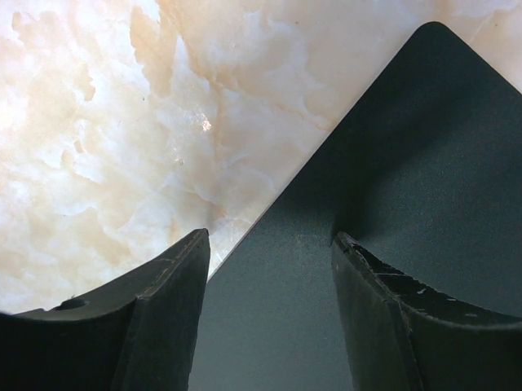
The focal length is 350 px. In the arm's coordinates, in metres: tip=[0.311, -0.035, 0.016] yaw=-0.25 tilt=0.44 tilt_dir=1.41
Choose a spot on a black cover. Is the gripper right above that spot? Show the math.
Black cover: pixel (438, 187)
Going straight down, the gripper lands at: (268, 233)
Gap right in the picture ≈ 0.068 m
Gap up in the picture ≈ 0.025 m
Picture right, in the arm's axes = (cos(yaw), sin(yaw)) = (cos(-0.25), sin(-0.25)) = (0.969, -0.247)
Picture up, in the arm's axes = (-sin(yaw), cos(yaw)) = (0.247, 0.969)
Move = gap right × picture right + gap up × picture up = 0.068 × (0.969, -0.247) + 0.025 × (0.247, 0.969) = (0.072, 0.007) m
New position = tip + move = (0.311, -0.035) + (0.072, 0.007) = (0.383, -0.028) m
Length of the move = √(0.072² + 0.007²) = 0.072 m
Lined up (within 0.02 m)? 0.072 ≥ 0.02, so no
